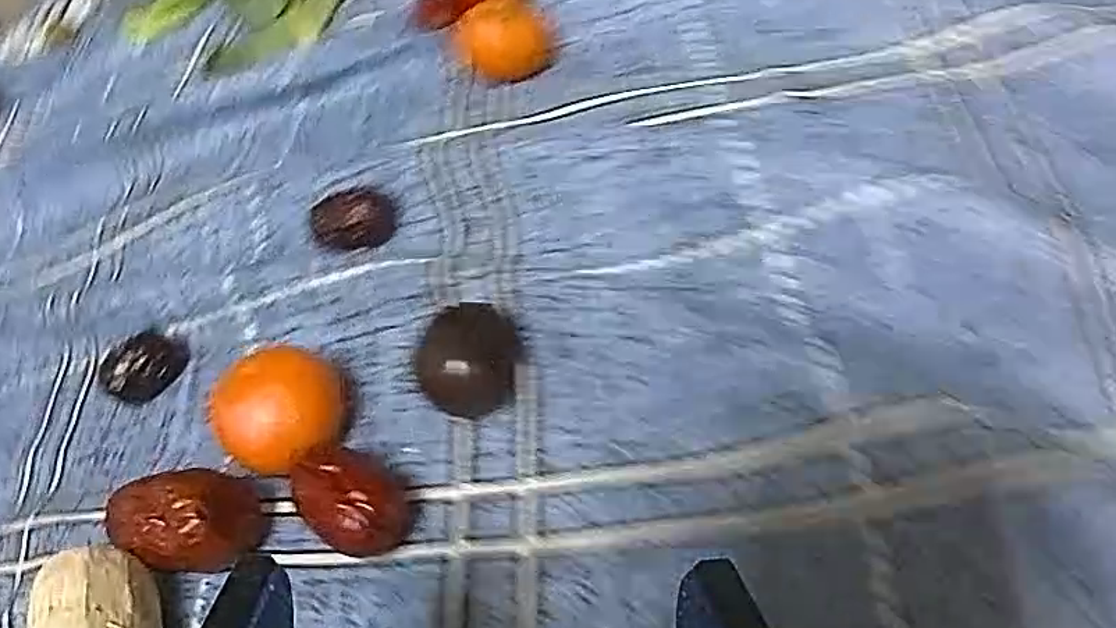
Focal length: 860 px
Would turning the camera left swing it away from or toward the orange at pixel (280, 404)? Toward
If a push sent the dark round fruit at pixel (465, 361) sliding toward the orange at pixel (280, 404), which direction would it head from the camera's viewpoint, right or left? Left
